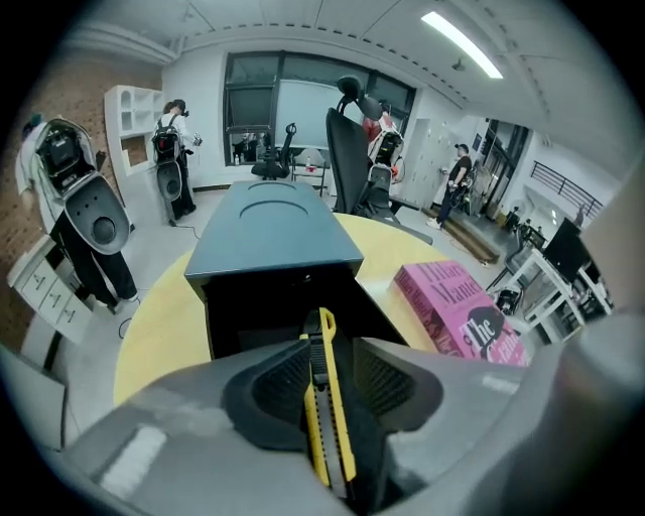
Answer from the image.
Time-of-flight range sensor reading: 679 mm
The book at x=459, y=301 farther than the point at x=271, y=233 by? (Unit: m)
0.04 m.
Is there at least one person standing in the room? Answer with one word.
Yes
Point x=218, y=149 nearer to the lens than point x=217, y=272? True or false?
False.
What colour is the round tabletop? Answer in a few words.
Pale yellow
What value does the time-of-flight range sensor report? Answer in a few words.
679 mm
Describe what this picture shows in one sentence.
A gripper holds a utility knife in front of a grey box on a round table, with several people and office furniture in the room behind.
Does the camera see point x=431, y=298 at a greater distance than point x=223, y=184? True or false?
False.
